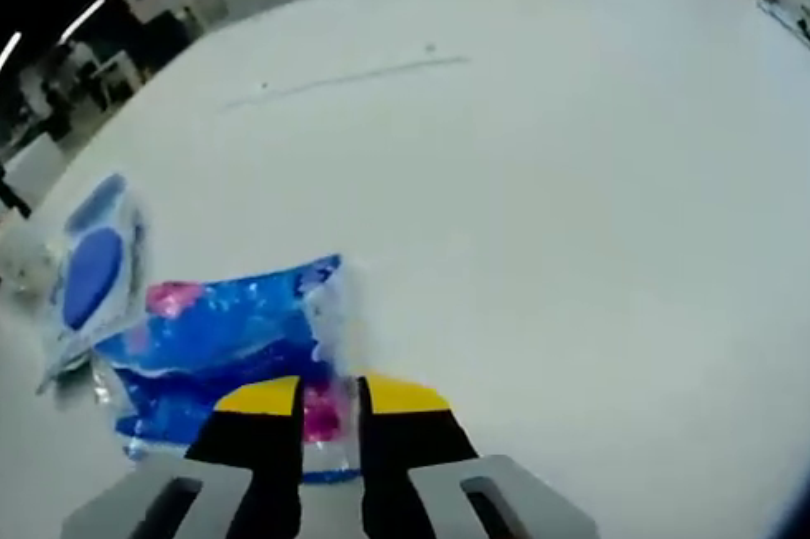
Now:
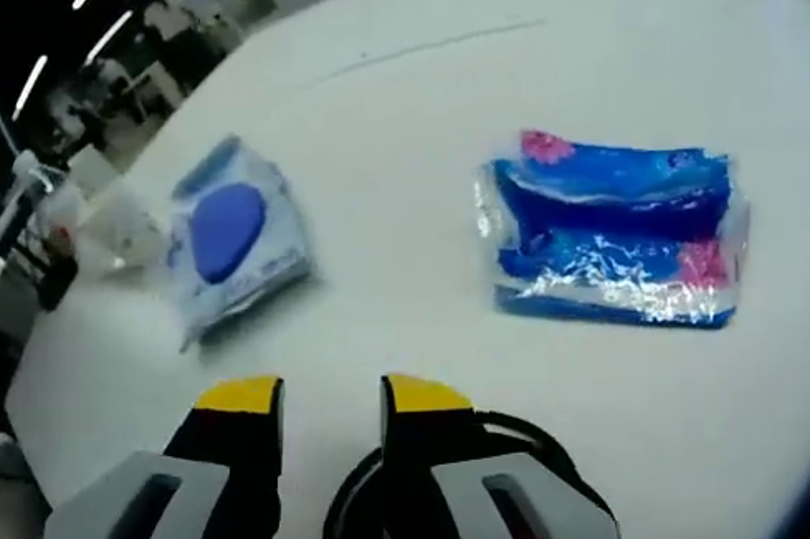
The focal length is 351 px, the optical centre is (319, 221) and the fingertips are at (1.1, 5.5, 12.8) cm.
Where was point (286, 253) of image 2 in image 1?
[113, 320]
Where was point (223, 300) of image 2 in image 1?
[66, 355]
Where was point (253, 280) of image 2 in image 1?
[88, 340]
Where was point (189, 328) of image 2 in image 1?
[46, 372]
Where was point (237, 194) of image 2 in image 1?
[105, 240]
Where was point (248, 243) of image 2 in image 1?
[100, 296]
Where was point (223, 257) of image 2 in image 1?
[81, 305]
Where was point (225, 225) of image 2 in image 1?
[89, 273]
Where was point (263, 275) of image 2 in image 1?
[93, 338]
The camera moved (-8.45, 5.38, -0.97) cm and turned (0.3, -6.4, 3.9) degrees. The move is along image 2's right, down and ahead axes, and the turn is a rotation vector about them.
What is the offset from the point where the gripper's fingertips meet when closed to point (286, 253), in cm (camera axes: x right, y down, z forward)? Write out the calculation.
Same point in image 1: (113, 320)
Lens distortion: too large to triangulate
Depth ≈ 21.6 cm
Right of the camera = (x - centre x) × depth / focal length = (286 - 319) × 21.6 / 351 = -2.0 cm
Down from the camera = (y - centre y) × depth / focal length = (253 - 221) × 21.6 / 351 = 2.0 cm
Offset = (right, down, depth) - fingertips = (-2.0, 2.0, 21.6) - (1.1, 5.5, 12.8) = (-3.1, -3.5, 8.8) cm
Is that point where the fingertips would close? no
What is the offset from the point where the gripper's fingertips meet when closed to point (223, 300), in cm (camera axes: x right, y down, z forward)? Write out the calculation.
Same point in image 1: (66, 355)
Lens distortion: too large to triangulate
Depth ≈ 21.8 cm
Right of the camera ≈ -6.2 cm
Down from the camera ≈ 5.2 cm
Offset = (right, down, depth) - fingertips = (-6.2, 5.2, 21.8) - (1.1, 5.5, 12.8) = (-7.3, -0.3, 9.0) cm
Is that point where the fingertips would close? no
